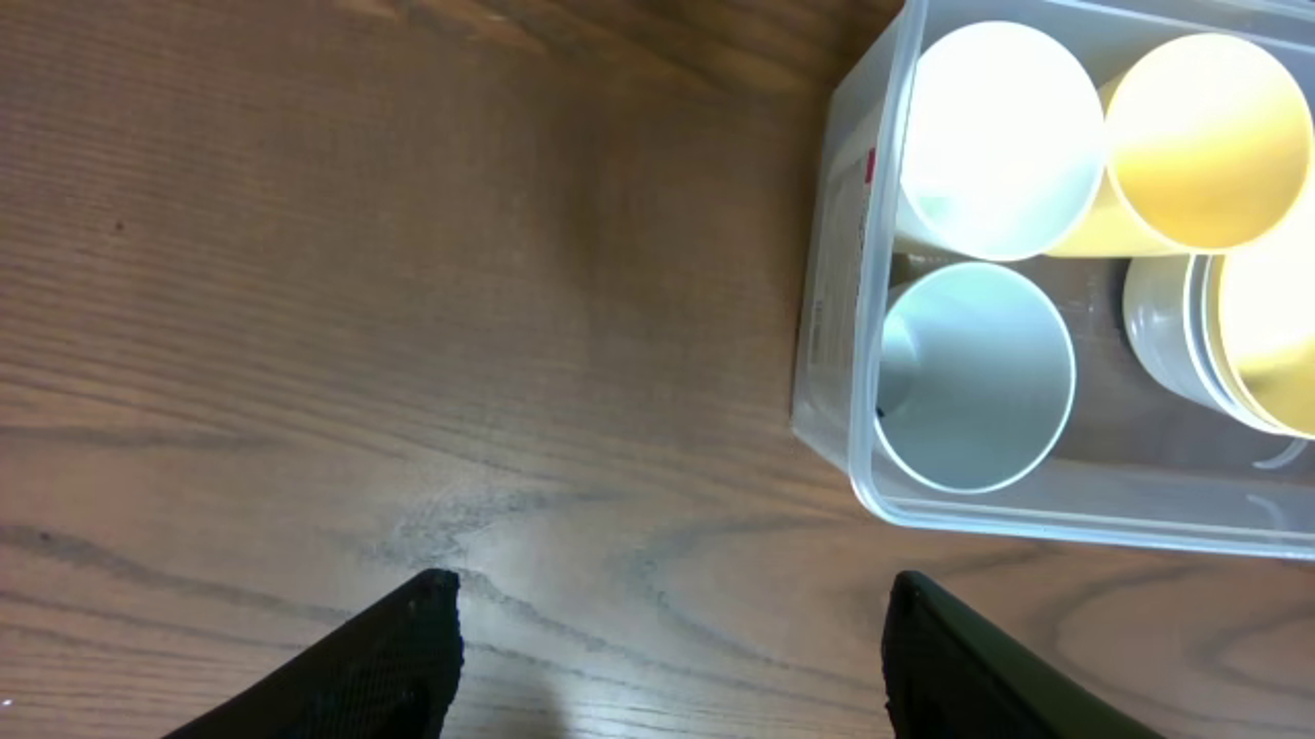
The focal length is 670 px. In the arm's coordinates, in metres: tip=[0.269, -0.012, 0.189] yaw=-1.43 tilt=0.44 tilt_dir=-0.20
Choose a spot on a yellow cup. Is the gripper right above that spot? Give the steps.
Yellow cup: at (1207, 111)
Where the gripper would land: (588, 429)
Gap right in the picture ≈ 0.221 m
Gap up in the picture ≈ 0.124 m
Picture right, in the arm's axes = (cos(yaw), sin(yaw)) = (cos(-1.43), sin(-1.43)) = (0.140, -0.990)
Picture up, in the arm's axes = (-sin(yaw), cos(yaw)) = (0.990, 0.140)
Move = gap right · picture right + gap up · picture up = 0.221 · (0.140, -0.990) + 0.124 · (0.990, 0.140) = (0.154, -0.201) m
Goal = tip + move = (0.269, -0.012) + (0.154, -0.201) = (0.423, -0.213) m
Length of the move = √(0.154² + (-0.201)²) = 0.253 m
Lined up (within 0.02 m)? 0.253 ≥ 0.02, so no
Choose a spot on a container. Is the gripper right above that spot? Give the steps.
Container: at (1166, 479)
Where the gripper would land: (588, 429)
Gap right in the picture ≈ 0.289 m
Gap up in the picture ≈ -0.029 m
Picture right, in the arm's axes = (cos(yaw), sin(yaw)) = (cos(-1.43), sin(-1.43)) = (0.140, -0.990)
Picture up, in the arm's axes = (-sin(yaw), cos(yaw)) = (0.990, 0.140)
Move = gap right · picture right + gap up · picture up = 0.289 · (0.140, -0.990) + (-0.029) · (0.990, 0.140) = (0.012, -0.290) m
Goal = tip + move = (0.269, -0.012) + (0.012, -0.290) = (0.281, -0.302) m
Length of the move = √(0.012² + (-0.290)²) = 0.290 m
Lined up (within 0.02 m)? 0.290 ≥ 0.02, so no
